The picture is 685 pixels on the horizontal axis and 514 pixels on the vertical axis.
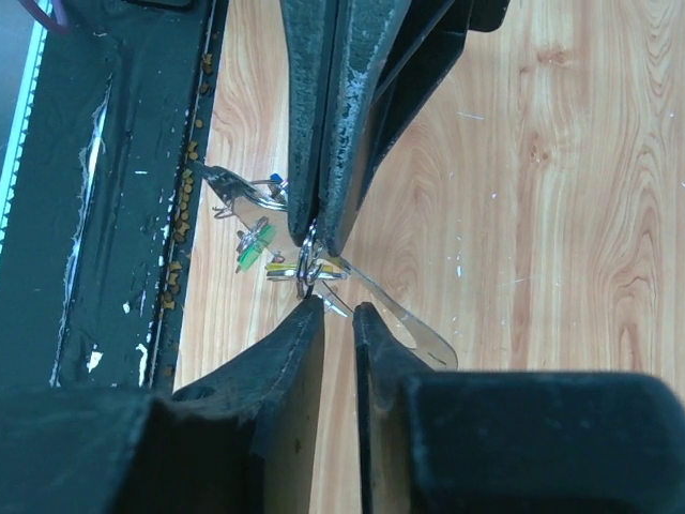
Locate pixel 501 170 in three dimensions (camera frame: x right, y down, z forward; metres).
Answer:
(0.134, -0.072, 0.380)

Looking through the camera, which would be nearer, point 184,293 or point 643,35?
point 184,293

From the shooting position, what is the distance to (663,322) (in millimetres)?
375

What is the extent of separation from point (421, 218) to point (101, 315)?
0.844 feet

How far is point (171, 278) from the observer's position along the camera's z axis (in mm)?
358

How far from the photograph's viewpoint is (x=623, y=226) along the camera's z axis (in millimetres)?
382

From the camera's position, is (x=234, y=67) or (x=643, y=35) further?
(x=643, y=35)

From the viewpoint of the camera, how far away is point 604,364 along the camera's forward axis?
0.368 metres

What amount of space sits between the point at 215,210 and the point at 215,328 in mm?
91

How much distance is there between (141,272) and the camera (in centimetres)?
35.5

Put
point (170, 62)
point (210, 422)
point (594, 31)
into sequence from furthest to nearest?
1. point (594, 31)
2. point (170, 62)
3. point (210, 422)

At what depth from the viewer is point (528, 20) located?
1.302 ft

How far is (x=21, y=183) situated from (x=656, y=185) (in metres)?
0.517

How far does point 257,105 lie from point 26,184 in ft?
0.608

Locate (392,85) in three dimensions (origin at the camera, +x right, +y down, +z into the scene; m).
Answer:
(0.013, -0.046, 0.123)

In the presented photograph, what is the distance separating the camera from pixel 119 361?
1.137 feet

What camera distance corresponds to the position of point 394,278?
1.199 feet
